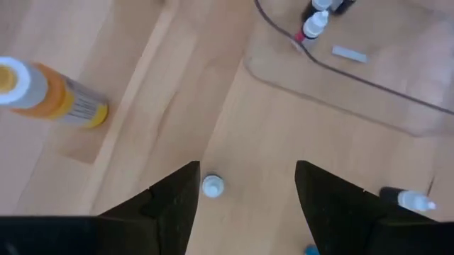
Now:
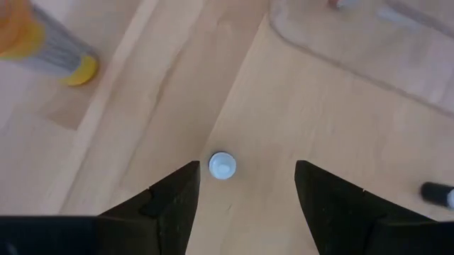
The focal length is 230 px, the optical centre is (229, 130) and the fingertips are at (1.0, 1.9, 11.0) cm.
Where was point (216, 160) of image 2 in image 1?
[208, 182]
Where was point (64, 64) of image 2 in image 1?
[85, 116]
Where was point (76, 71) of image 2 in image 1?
[93, 118]
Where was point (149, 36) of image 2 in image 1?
[149, 82]
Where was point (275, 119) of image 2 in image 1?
[256, 143]
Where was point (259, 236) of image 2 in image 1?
[248, 243]
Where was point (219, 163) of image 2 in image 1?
[210, 184]
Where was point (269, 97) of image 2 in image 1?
[250, 125]
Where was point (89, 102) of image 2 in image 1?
[103, 140]
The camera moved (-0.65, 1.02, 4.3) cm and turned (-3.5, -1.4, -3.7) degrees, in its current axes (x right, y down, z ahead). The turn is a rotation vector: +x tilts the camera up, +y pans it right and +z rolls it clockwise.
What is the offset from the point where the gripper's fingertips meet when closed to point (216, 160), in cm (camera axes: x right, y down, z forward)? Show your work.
In image 1: (208, 182)
Lens distortion: small
With the camera's turn undone = (208, 182) rotated by (3.5, 1.4, 3.7) degrees = (211, 166)
Parallax in y = 166 - 160 = 6 px, too small to triangulate
Estimated depth ≈ 16.9 cm
Right of the camera = (x - centre x) · depth / focal length = (216 - 229) · 16.9 / 230 = -1.0 cm
Down from the camera = (y - centre y) · depth / focal length = (160 - 130) · 16.9 / 230 = 2.2 cm
From the fingertips = (right, down, depth) - fingertips = (-1.0, 2.2, 16.9) - (1.0, 1.9, 11.0) = (-2.0, 0.3, 5.9) cm
If I closed now, would that point be between the fingertips? no
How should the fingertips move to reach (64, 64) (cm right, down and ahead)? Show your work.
In image 1: (85, 116)
Lens distortion: small
With the camera's turn undone = (85, 116) rotated by (3.5, 1.4, 3.7) degrees = (93, 93)
Parallax in x = 93 - 64 = 29 px
Pixels from centre = 93 - 229 = -136 px
Depth = (focal length · move right - pixels from centre · move ahead) / parallax = (230 · (-0.65) - (-136) · 4.3) / 29 = (-149.5 - (-584.8)) / 29 = 435.3 / 29 = 15.0 cm
Right of the camera = (x - centre x) · depth / focal length = (64 - 229) · 15.0 / 230 = -10.8 cm
Down from the camera = (y - centre y) · depth / focal length = (64 - 130) · 15.0 / 230 = -4.3 cm
From the fingertips = (right, down, depth) - fingertips = (-10.8, -4.3, 15.0) - (1.0, 1.9, 11.0) = (-11.8, -6.2, 4.0) cm
If I closed now, would that point be between the fingertips? no
